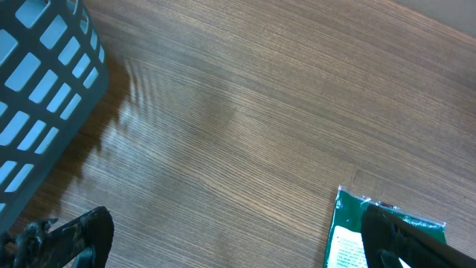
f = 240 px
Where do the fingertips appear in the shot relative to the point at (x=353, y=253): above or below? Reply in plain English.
The fingertips appear above the point at (x=353, y=253) in the shot.
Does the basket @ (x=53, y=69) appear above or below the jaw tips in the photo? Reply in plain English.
In the photo, the basket @ (x=53, y=69) is above the jaw tips.
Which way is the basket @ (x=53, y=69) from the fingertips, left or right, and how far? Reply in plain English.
The lateral move that lines the hand up with the basket is 14.2 cm to the left.
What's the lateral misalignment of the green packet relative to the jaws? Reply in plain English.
The side offset from the fingertips to the green packet works out to 11.5 cm to the right.
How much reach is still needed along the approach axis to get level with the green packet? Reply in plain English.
The approach-axis offset between the TCP and the green packet is 10.8 cm.
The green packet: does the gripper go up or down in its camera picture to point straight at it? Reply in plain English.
To line up on the green packet, the camera view shows the gripper should go down.
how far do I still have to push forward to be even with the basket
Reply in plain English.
Along where the gripper points, the separation between its tips and the basket is 11.7 cm.
